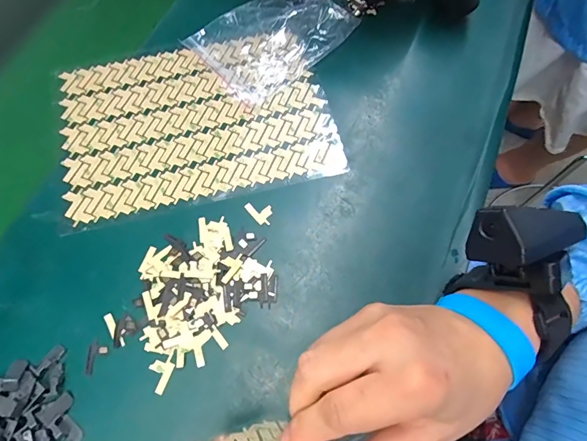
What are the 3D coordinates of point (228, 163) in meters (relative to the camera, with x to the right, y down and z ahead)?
(-0.058, -0.050, 0.345)

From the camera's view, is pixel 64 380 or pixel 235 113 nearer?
pixel 64 380

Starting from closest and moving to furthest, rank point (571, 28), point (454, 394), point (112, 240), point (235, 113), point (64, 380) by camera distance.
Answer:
point (454, 394) → point (64, 380) → point (112, 240) → point (235, 113) → point (571, 28)

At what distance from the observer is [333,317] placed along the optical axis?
0.975ft

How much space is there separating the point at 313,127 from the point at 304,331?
0.182 m

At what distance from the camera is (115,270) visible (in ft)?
1.015

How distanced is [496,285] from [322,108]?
22.2 centimetres

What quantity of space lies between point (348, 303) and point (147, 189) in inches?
7.71

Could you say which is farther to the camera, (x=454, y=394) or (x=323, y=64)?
(x=323, y=64)

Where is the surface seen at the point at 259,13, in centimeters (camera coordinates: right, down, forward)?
(-3.5, -21.4, 40.2)

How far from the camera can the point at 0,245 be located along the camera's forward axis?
12.50 inches

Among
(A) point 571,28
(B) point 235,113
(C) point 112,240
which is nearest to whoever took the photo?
(C) point 112,240

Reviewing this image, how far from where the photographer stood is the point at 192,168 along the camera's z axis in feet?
1.128

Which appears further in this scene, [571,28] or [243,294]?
[571,28]

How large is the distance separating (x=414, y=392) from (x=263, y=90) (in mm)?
297

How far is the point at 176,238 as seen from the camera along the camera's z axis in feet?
1.045

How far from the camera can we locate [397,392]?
163mm

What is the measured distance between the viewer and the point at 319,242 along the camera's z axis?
0.318 metres

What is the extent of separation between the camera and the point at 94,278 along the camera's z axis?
307 millimetres

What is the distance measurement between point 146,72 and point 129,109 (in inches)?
1.75

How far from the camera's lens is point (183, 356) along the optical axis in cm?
28.5

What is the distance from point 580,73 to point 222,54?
656mm

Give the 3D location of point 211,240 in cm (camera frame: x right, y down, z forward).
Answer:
(-6.7, 1.7, 31.8)
